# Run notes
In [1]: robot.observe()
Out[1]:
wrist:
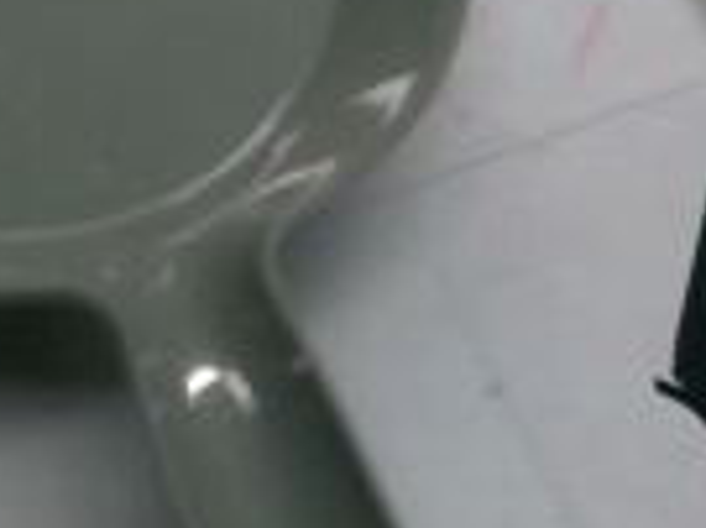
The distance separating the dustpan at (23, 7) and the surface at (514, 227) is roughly 103 millimeters.
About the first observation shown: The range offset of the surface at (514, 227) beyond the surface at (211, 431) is 29 millimeters.
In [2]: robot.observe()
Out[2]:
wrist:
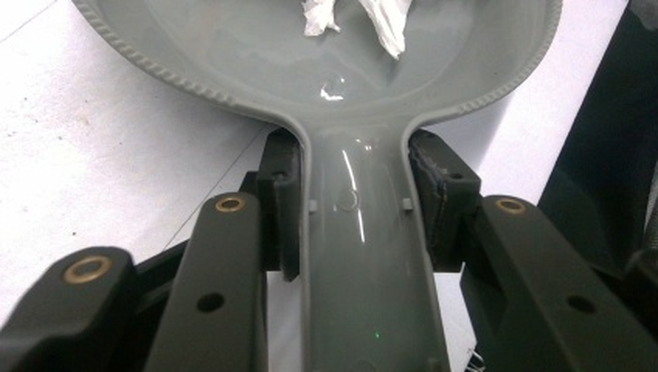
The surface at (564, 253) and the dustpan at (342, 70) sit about 95 millimeters from each other.
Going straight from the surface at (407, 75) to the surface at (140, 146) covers 101 millimeters.
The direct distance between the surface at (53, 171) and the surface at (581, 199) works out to 301 millimeters.
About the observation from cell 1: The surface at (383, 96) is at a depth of 224 millimeters.
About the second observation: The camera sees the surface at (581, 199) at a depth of 239 millimeters.
